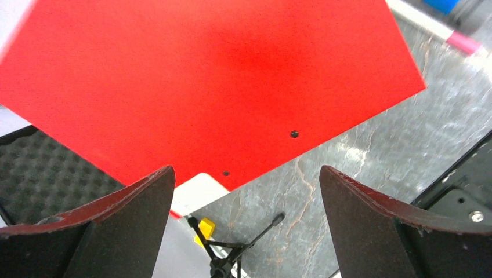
**From the fingertips, how far forward (along the gripper axis) is the white sticker near (x=202, y=189)? Tell me briefly.**
Approx. 5.7cm.

**For alignment with the white sticker near (x=202, y=189), what lateral step should the arm take? Tell me briefly.**
Just about 5.2cm to the left.

